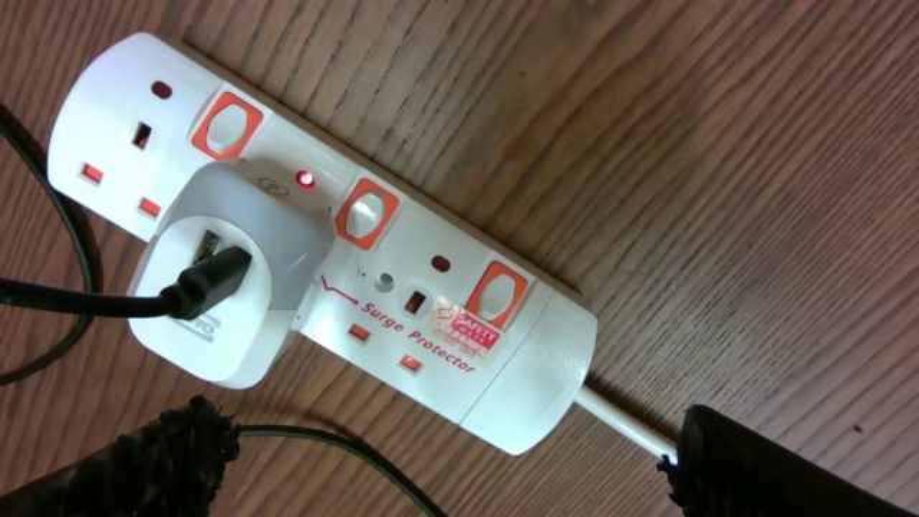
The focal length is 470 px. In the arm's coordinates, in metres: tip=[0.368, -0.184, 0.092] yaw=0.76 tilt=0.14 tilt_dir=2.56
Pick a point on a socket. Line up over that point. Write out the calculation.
Socket: at (474, 308)
Where the gripper would land: (463, 296)
Error right in the picture ≈ 0.004 m
Error up in the picture ≈ -0.005 m
Picture right, in the arm's axes = (cos(yaw), sin(yaw)) = (cos(0.76), sin(0.76)) = (0.725, 0.689)
Picture up, in the arm's axes = (-sin(yaw), cos(yaw)) = (-0.689, 0.725)
Move = error right * picture right + error up * picture up = 0.004 * (0.725, 0.689) + (-0.005) * (-0.689, 0.725) = (0.006, -0.001) m
Target = tip + move = (0.368, -0.184) + (0.006, -0.001) = (0.374, -0.185) m
Distance to move = sqrt(0.006^2 + (-0.001)^2) = 0.006 m
Already lined up (within 0.02 m)? 0.006 < 0.02, so yes
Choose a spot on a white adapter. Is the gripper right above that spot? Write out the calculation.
White adapter: at (230, 295)
Where the gripper would land: (463, 296)
Error right in the picture ≈ -0.064 m
Error up in the picture ≈ 0.013 m
Picture right, in the arm's axes = (cos(yaw), sin(yaw)) = (cos(0.76), sin(0.76)) = (0.725, 0.689)
Picture up, in the arm's axes = (-sin(yaw), cos(yaw)) = (-0.689, 0.725)
Move = error right * picture right + error up * picture up = -0.064 * (0.725, 0.689) + 0.013 * (-0.689, 0.725) = (-0.055, -0.035) m
Target = tip + move = (0.368, -0.184) + (-0.055, -0.035) = (0.313, -0.219) m
Distance to move = sqrt((-0.055)^2 + (-0.035)^2) = 0.065 m
Lined up (within 0.02 m)? 0.065 >= 0.02, so no
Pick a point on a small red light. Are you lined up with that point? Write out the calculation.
Small red light: at (305, 180)
Where the gripper would land: (463, 296)
Error right in the picture ≈ -0.053 m
Error up in the picture ≈ 0.040 m
Picture right, in the arm's axes = (cos(yaw), sin(yaw)) = (cos(0.76), sin(0.76)) = (0.725, 0.689)
Picture up, in the arm's axes = (-sin(yaw), cos(yaw)) = (-0.689, 0.725)
Move = error right * picture right + error up * picture up = -0.053 * (0.725, 0.689) + 0.040 * (-0.689, 0.725) = (-0.066, -0.008) m
Target = tip + move = (0.368, -0.184) + (-0.066, -0.008) = (0.302, -0.192) m
Distance to move = sqrt((-0.066)^2 + (-0.008)^2) = 0.066 m
Lined up (within 0.02 m)? 0.066 >= 0.02, so no
